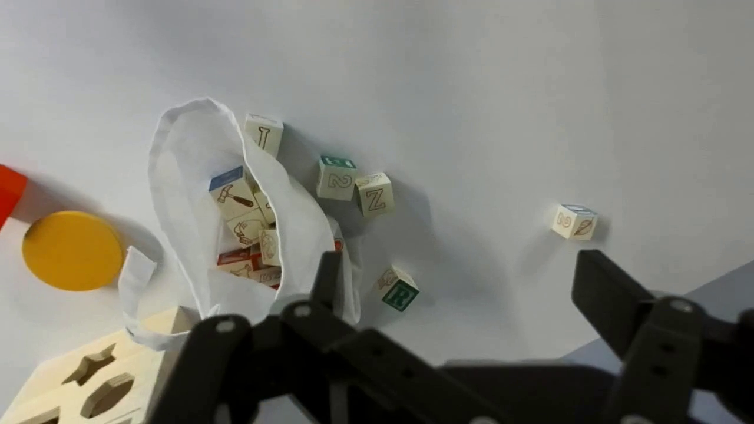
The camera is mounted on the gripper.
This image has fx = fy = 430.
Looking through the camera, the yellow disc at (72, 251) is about 36 cm away.
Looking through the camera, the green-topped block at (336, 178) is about 37 cm away.
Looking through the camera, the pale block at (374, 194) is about 39 cm away.
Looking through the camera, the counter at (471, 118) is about 41 cm away.
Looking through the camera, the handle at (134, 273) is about 38 cm away.
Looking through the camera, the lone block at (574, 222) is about 45 cm away.
